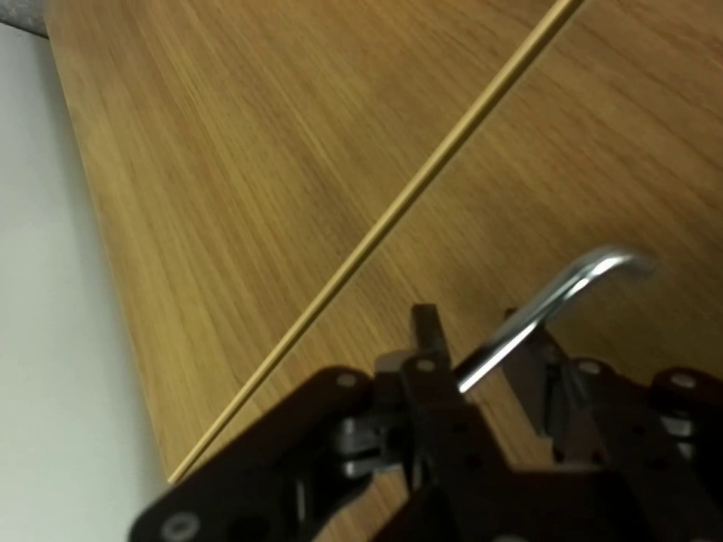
**Question:** Looking at this photo, what's the depth of the handle located at 554,300?
**Answer:** 14.6 centimetres

**Question:** How far back from the lens is the spot at pixel 61,399?
**Answer:** 39.5 centimetres

**Question:** the camera and the spot at pixel 50,439 less than 20 centimetres apart?
**Answer:** nope

**Question:** Does the spot at pixel 307,432 or the spot at pixel 158,173 sit farther from the camera?
**Answer:** the spot at pixel 158,173

**Question:** What distance is there between the handle located at 554,300 and the spot at pixel 61,399?
**Answer:** 37.3 centimetres

**Question:** How far is the spot at pixel 239,315 away from the spot at pixel 50,439?
**Answer:** 19.1 centimetres

